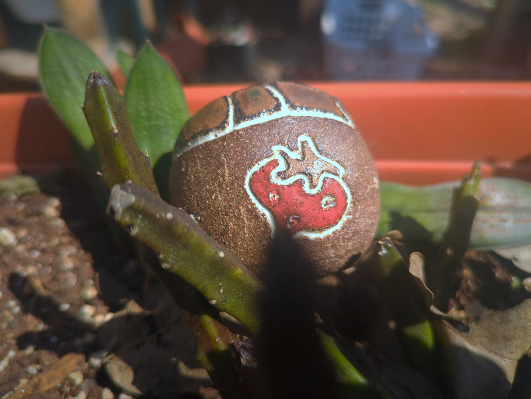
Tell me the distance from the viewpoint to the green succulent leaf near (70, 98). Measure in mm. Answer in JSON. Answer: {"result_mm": 179}
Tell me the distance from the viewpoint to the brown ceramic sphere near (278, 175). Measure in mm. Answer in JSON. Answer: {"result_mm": 142}
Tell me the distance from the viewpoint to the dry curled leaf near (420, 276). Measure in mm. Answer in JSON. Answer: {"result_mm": 134}
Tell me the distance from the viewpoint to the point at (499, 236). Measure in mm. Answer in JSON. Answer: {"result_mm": 178}
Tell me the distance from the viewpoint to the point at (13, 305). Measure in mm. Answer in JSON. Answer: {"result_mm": 168}
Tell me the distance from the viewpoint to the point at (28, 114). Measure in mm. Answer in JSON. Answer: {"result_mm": 209}
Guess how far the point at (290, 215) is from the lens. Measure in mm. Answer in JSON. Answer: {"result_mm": 143}
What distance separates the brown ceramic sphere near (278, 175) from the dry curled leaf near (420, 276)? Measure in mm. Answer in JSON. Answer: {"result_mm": 51}
